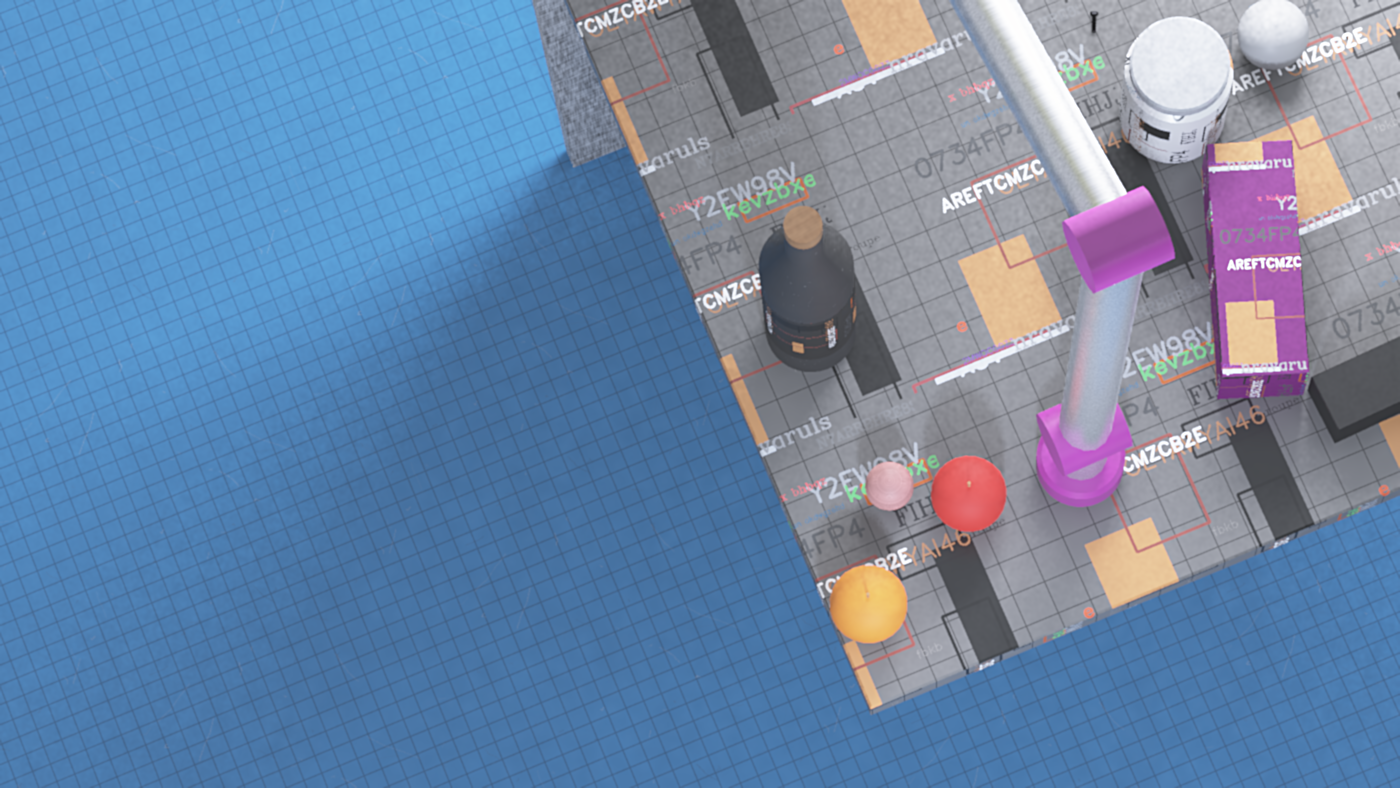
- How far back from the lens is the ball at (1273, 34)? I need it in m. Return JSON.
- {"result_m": 4.15}
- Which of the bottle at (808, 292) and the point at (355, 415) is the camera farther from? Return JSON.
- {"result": "point at (355, 415)"}
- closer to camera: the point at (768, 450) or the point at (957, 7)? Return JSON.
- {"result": "point at (957, 7)"}
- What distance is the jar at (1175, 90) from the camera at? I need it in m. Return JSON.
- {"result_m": 4.06}
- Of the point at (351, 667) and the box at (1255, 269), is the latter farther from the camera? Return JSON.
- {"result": false}
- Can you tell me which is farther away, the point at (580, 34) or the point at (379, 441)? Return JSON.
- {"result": "point at (379, 441)"}
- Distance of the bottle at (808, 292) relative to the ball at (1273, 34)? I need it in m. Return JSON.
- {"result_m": 0.49}
